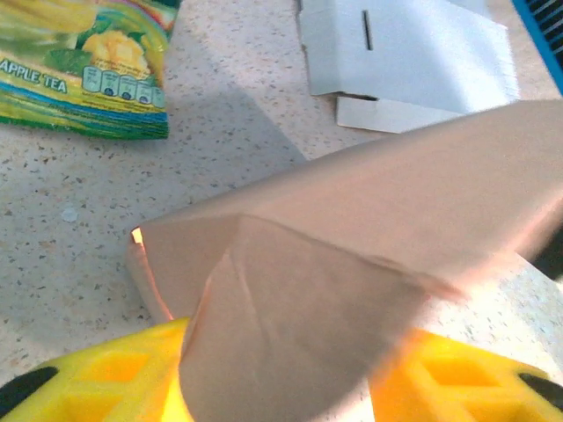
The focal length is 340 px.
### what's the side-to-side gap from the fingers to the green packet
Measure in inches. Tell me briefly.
It comes to 4.0 inches to the left.

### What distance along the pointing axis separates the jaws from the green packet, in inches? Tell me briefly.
It's 4.5 inches.

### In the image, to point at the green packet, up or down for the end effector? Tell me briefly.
Move the hand up.

